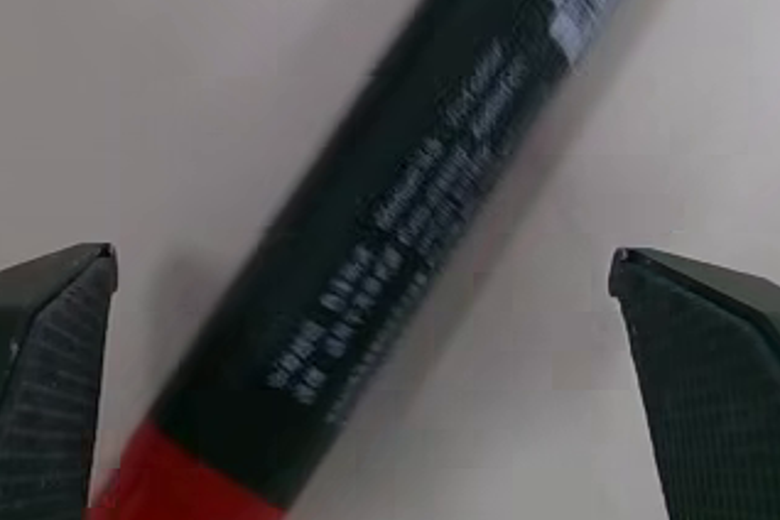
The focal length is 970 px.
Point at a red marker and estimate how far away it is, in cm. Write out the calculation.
Location: (423, 219)
Edge pixels: (292, 194), (431, 285)
Span in pixels = sqrt((431 - 292)**2 + (285 - 194)**2) = 166 px
Actual span ~ 1.9 cm
Distance from the camera = focal length * actual span / span in pixels = 970 * 1.9 / 166 = 11.1 cm
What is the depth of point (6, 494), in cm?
6.7
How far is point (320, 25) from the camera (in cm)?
12.4
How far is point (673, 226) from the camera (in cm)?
11.6
